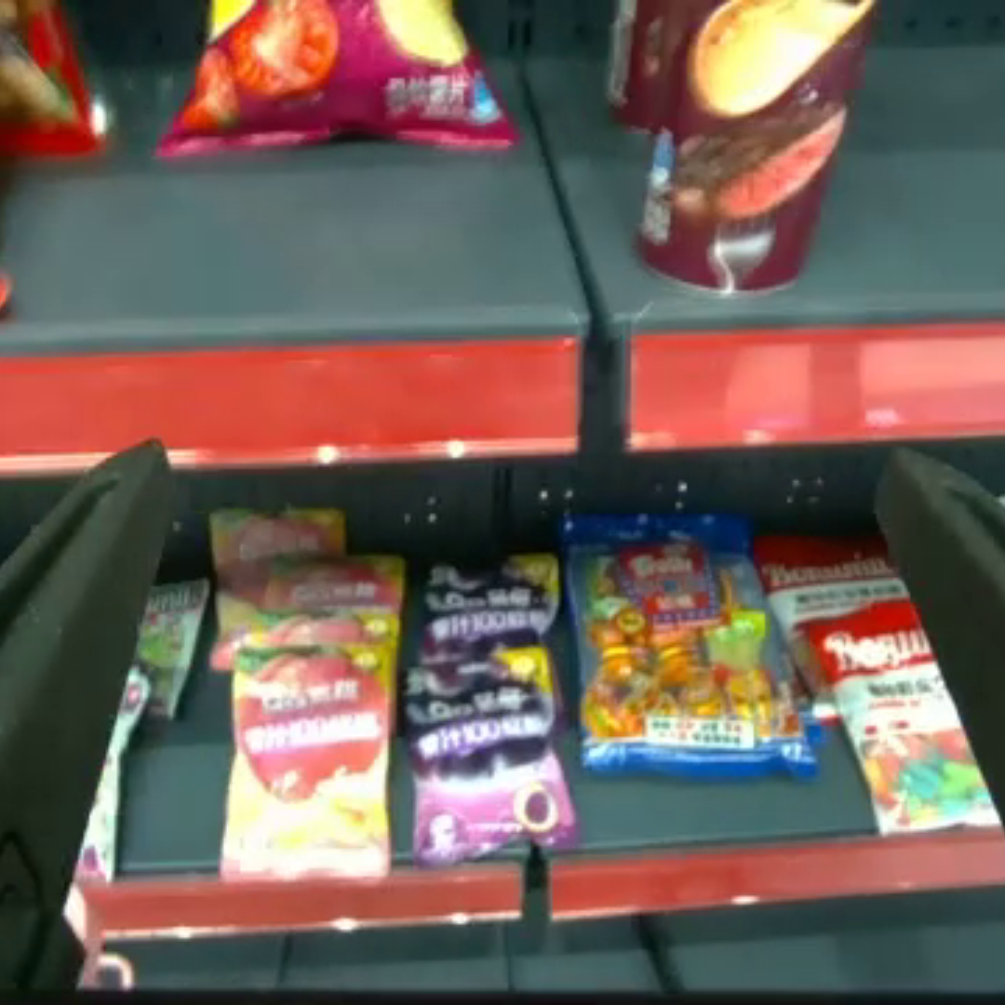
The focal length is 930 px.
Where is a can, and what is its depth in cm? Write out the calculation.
Position in the image: (763, 60)
Edge pixels: (660, 128), (832, 151)
Size in the image = sqrt((832 - 660)**2 + (151 - 128)**2) = 174 px
Actual size ~ 5.6 cm
Depth = focal length * actual size / size in the image = 930 * 5.6 / 174 = 29.9 cm
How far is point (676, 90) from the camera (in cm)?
29.8
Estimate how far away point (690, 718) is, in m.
0.632
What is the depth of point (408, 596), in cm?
74.5
